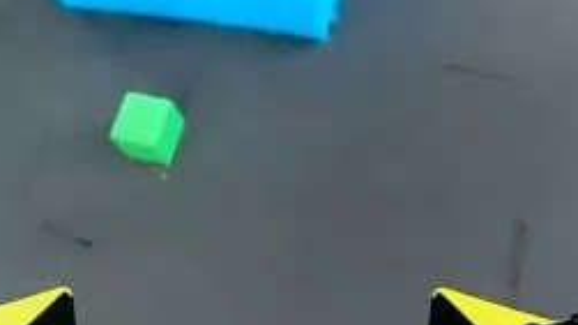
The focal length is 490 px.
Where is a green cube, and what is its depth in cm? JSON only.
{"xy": [148, 121], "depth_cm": 27.3}
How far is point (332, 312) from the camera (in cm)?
23.6
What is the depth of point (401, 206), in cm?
25.6
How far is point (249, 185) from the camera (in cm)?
27.6
